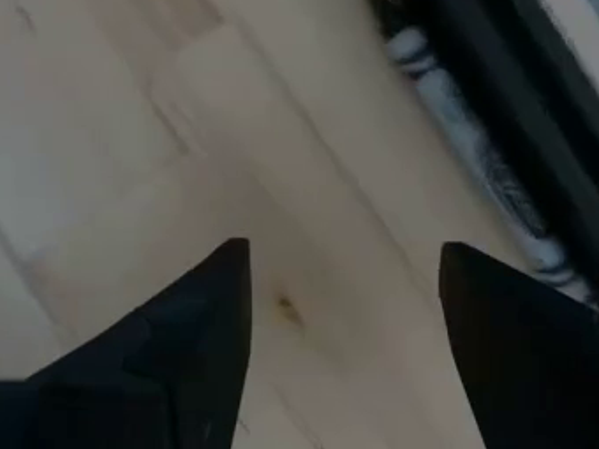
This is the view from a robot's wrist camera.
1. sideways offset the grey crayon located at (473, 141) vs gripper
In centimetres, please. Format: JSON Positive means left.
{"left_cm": -3.0}
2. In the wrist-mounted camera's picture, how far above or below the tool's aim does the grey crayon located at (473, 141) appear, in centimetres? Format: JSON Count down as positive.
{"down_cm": -1.4}
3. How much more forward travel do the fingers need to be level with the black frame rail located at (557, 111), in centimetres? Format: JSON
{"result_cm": 2.5}
